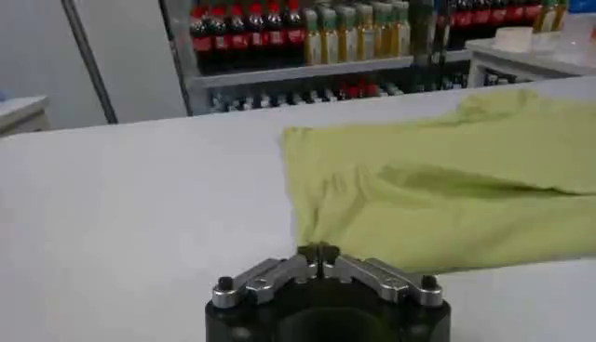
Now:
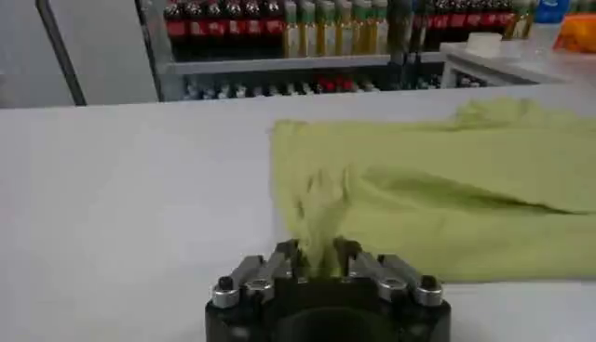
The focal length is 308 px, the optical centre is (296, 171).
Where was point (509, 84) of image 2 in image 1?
[543, 78]
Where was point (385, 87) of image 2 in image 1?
[409, 90]
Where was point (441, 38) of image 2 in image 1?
[466, 36]
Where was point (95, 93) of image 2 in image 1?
[126, 110]
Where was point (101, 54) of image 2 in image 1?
[131, 73]
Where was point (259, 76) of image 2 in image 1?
[283, 85]
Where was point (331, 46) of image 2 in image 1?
[352, 52]
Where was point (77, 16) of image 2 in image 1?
[109, 39]
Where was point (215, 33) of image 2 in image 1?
[239, 46]
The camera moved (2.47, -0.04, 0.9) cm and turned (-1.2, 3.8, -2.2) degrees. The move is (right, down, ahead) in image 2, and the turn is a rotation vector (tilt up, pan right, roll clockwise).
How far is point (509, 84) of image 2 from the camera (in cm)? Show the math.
Match in image 1: (543, 78)
Lens distortion: small
With the camera's turn undone = (543, 78) rotated by (1.2, -3.8, 2.2) degrees = (516, 84)
Parallax in x = 516 - 509 = 7 px, too small to triangulate
Depth by eye ≈ 82.7 cm
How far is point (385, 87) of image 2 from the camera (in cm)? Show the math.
Match in image 1: (409, 90)
Lens distortion: small
With the camera's turn undone = (409, 90) rotated by (1.2, -3.8, 2.2) degrees = (390, 89)
Parallax in x = 390 - 385 = 5 px, too small to triangulate
Depth by eye ≈ 133.7 cm
